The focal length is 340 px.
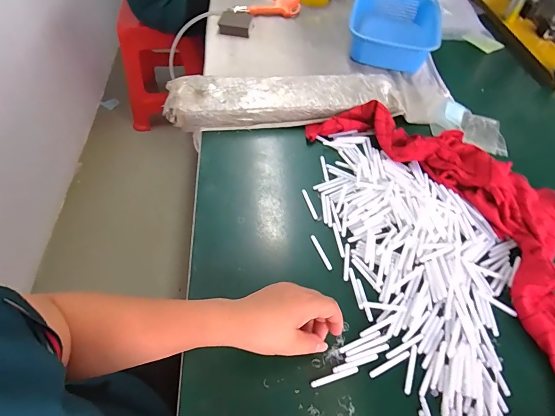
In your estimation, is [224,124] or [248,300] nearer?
[248,300]

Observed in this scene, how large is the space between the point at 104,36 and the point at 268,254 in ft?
4.13

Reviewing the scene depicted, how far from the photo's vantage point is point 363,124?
2.132 ft

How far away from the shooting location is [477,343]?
0.44 meters

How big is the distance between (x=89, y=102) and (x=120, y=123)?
151 mm

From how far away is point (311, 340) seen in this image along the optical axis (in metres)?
0.38

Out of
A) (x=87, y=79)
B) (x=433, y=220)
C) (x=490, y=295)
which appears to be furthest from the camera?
(x=87, y=79)

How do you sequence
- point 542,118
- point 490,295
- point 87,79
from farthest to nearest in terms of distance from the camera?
1. point 87,79
2. point 542,118
3. point 490,295

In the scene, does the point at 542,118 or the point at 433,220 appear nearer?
the point at 433,220

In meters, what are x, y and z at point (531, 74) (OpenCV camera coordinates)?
(0.698, -0.367, 0.939)

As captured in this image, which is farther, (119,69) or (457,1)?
(119,69)

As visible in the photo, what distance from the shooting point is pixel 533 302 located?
468 mm

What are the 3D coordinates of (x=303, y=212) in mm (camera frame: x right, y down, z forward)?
(41, 6, 546)

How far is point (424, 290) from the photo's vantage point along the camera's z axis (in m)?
0.47

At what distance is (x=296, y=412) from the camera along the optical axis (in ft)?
1.25

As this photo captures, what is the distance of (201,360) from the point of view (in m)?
0.40

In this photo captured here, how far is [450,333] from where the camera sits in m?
0.44

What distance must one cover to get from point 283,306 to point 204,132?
1.300ft

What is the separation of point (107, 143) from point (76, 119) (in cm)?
15.5

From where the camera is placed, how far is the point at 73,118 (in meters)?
1.49

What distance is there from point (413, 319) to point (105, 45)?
146.9 centimetres

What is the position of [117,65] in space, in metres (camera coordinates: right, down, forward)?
(-0.743, -0.662, 1.591)

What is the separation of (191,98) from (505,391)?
2.093 feet
